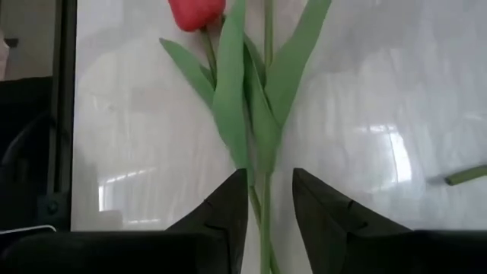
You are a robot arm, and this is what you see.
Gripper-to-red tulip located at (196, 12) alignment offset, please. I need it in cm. left 3.9, up 7.4
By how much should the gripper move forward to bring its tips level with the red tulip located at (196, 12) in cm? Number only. 5.6
